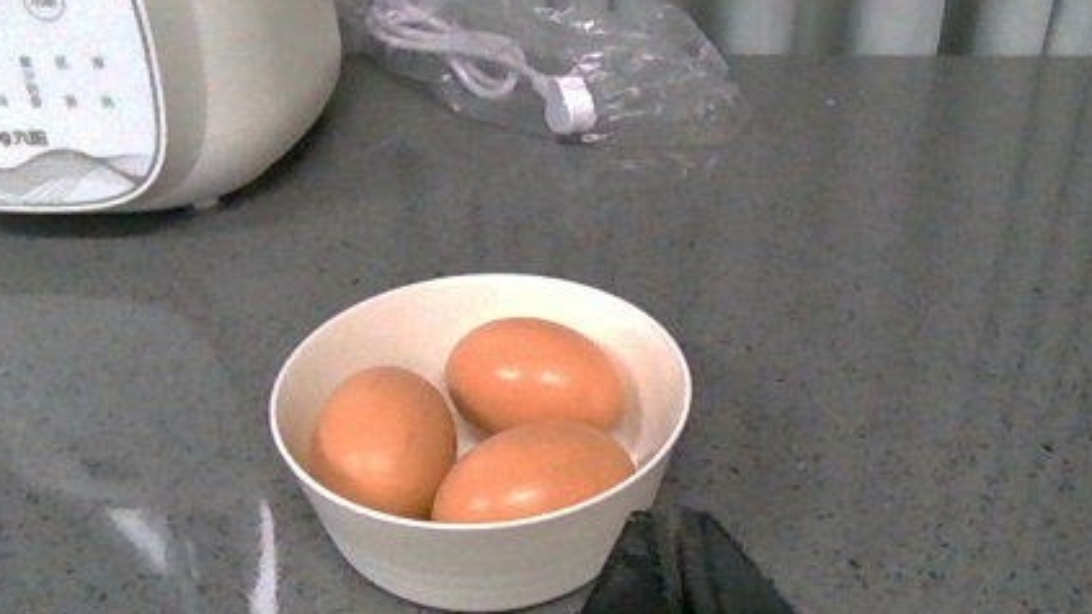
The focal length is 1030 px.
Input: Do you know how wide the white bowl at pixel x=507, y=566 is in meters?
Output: 0.109 m
